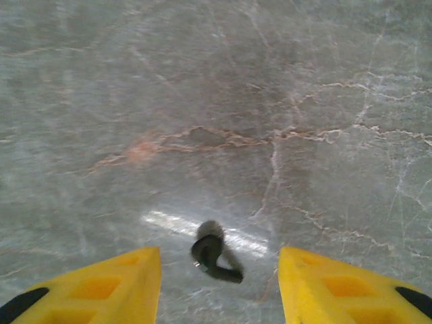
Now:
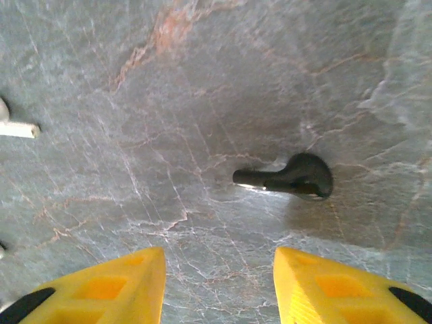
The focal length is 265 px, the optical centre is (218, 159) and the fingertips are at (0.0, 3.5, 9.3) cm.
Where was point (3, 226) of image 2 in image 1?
out of view
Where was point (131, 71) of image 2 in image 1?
[102, 167]
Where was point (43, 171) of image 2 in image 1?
out of view
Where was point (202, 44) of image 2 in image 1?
[160, 165]
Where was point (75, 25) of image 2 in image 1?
[63, 127]
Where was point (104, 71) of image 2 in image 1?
[79, 161]
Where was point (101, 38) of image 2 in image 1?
[84, 141]
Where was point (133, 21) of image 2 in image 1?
[113, 139]
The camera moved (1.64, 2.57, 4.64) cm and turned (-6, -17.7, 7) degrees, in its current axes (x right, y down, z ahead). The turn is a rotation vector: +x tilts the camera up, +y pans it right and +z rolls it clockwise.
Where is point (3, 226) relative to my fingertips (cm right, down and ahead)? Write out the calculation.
In image 1: out of view, so can't triangulate
Depth by eye ≈ 19.5 cm
Right of the camera ≈ -16.1 cm
Down from the camera ≈ 5.0 cm
Offset = (right, down, depth) − fingertips = (-16.1, 5.0, 19.5) − (0.0, 3.5, 9.3) = (-16.1, 1.5, 10.2) cm
Between the fingers? no
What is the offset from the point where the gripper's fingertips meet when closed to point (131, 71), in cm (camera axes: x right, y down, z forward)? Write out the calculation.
In image 1: (102, 167)
Lens distortion: small
Without the rotation = (102, 167) rotated by (6, 17.7, -7) degrees = (190, 148)
Disparity in y = 148 − 71 = 77 px
Pixels from centre = 148 − 159 = -11 px
Depth = (focal length × move down − pixels from centre × move ahead) / disparity = (265 × 2.57 − (-11) × 4.64) / 77 = (681.05 − (-51.04)) / 77 = 732.09 / 77 = 9.5 cm
Right of the camera = (x − centre x) × depth / focal length = (131 − 218) × 9.5 / 265 = -3.1 cm
Down from the camera = (y − centre y) × depth / focal length = (71 − 159) × 9.5 / 265 = -3.2 cm
Offset = (right, down, depth) − fingertips = (-3.1, -3.2, 9.5) − (0.0, 3.5, 9.3) = (-3.1, -6.7, 0.2) cm
Between the fingers? no
